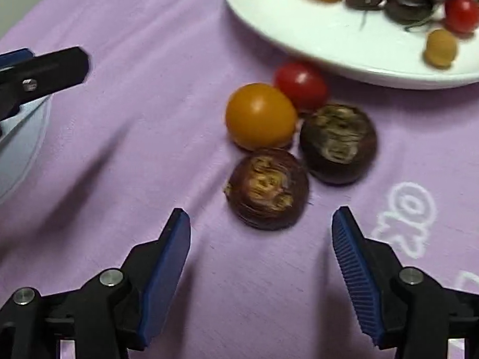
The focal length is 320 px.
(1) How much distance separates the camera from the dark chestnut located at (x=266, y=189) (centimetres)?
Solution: 14.4 cm from the camera.
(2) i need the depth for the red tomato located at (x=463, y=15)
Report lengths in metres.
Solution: Its depth is about 0.190 m.
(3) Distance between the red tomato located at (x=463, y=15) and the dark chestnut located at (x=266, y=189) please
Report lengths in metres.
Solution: That's roughly 0.189 m.
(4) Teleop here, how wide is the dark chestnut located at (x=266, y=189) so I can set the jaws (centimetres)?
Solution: Roughly 3.7 cm.
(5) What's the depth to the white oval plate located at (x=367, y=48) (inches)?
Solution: The depth is 8.2 in.
